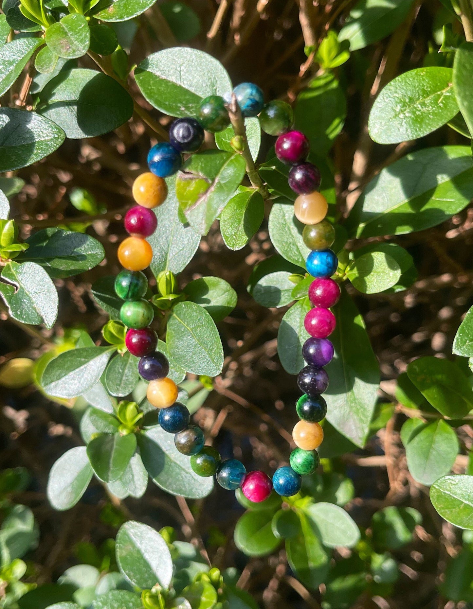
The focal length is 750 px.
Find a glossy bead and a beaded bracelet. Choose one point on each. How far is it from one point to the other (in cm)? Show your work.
Glossy bead: at (213, 114), depth ≈ 12.2 cm
Beaded bracelet: at (313, 320), depth ≈ 14.1 cm
Difference across the image ≈ 3.9 cm
Depth difference = 14.1 - 12.2 = 1.9 cm
Straight-line distance = √(difference across the image² + depth difference²) = √(3.9² + 1.9²) = 4.3 cm
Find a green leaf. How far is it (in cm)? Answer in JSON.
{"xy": [69, 478], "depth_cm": 16.2}
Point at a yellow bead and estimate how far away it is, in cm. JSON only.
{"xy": [149, 190], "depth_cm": 13.3}
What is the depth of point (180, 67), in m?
0.13
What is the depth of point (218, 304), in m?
0.15
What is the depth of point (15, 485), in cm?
20.4
